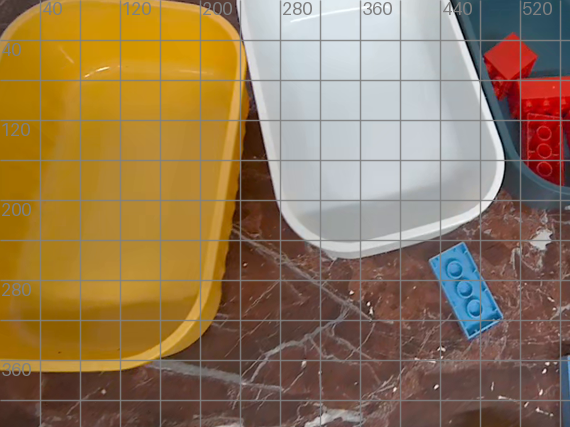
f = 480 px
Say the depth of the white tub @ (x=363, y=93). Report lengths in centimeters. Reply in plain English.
42.1 cm.

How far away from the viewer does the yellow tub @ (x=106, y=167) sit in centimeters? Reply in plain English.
Depth: 43.3 cm.

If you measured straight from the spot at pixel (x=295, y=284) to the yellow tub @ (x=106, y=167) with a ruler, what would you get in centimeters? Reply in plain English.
It's about 17.1 cm.

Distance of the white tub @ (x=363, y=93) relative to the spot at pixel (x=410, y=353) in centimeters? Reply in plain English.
Looks like 21.2 cm.

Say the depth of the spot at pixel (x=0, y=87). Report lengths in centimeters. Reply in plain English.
About 39.9 cm from the camera.

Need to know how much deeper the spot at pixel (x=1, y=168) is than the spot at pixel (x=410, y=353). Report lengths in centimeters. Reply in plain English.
Just about 5.4 cm.

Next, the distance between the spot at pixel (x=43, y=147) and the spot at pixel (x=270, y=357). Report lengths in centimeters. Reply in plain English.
Around 22.8 cm.

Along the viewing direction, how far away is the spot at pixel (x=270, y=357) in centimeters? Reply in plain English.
It's about 36.8 cm away.

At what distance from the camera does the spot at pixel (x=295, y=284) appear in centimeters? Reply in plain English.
I'd say 38.1 cm.

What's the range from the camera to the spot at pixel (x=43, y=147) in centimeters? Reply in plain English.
I'd say 43.5 cm.

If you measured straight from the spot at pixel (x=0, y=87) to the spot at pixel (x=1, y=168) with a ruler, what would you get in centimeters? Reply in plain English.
Estimated: 5.1 cm.

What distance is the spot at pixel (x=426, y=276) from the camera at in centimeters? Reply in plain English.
36.4 cm or so.

